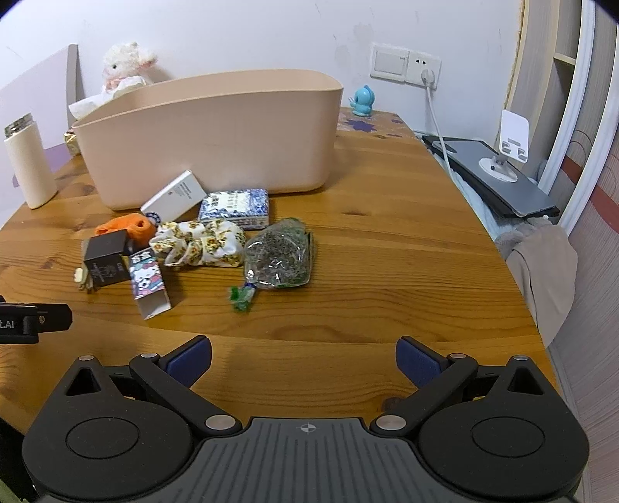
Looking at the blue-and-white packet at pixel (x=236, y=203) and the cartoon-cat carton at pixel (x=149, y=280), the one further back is the blue-and-white packet.
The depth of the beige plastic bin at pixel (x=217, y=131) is 8.7 inches.
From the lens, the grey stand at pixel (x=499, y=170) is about 20.4 inches away.
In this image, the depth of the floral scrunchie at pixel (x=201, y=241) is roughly 8.3 inches.
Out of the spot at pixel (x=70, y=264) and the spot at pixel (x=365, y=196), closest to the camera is the spot at pixel (x=70, y=264).
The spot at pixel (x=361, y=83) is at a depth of 22.8 inches.
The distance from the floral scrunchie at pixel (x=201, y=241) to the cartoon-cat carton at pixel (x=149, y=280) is 2.1 inches.
